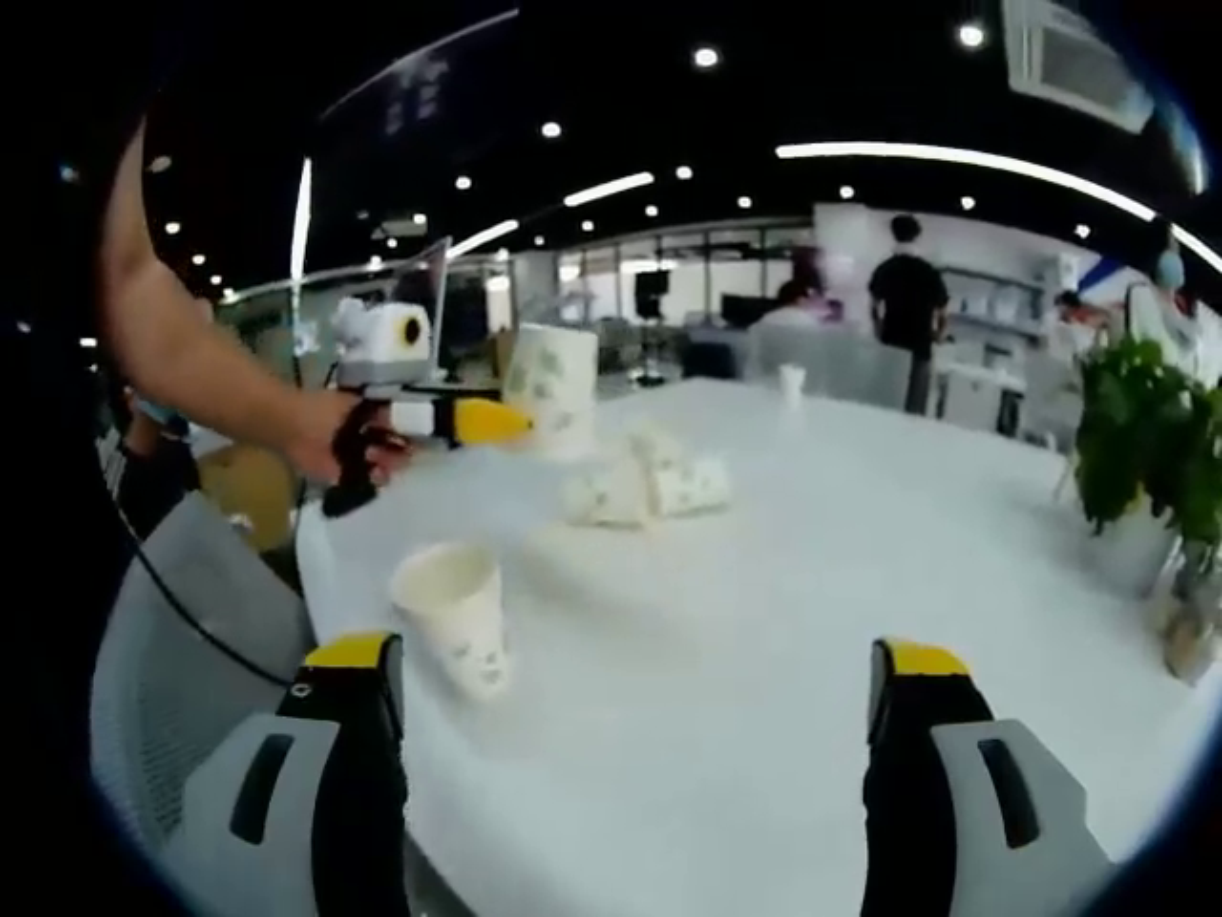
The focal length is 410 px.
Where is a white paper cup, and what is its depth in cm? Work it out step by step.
Location: (684, 488)
Opposite edges: (652, 493), (727, 481)
Span in pixels = √((727 - 652)² + (493 - 481)²) = 76 px
Actual span ≈ 8.8 cm
Distance = focal length × actual span / span in pixels = 410 × 8.8 / 76 = 47.5 cm
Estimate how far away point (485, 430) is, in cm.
24.1
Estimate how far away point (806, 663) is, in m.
0.252
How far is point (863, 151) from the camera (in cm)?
222.6
